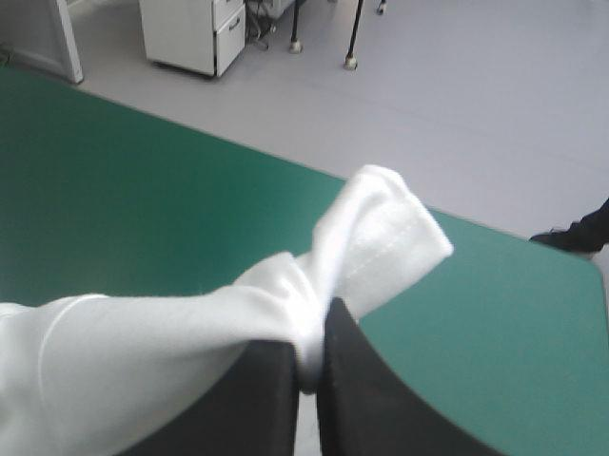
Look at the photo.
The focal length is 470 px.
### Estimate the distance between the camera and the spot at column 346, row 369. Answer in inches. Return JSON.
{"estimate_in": 3.3}

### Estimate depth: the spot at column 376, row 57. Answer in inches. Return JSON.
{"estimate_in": 101.0}

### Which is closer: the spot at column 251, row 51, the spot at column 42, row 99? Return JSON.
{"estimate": "spot at column 42, row 99"}

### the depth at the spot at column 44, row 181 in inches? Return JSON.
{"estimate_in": 29.4}

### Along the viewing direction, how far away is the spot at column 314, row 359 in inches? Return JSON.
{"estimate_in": 4.0}

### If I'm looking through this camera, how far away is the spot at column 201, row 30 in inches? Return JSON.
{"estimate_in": 81.6}

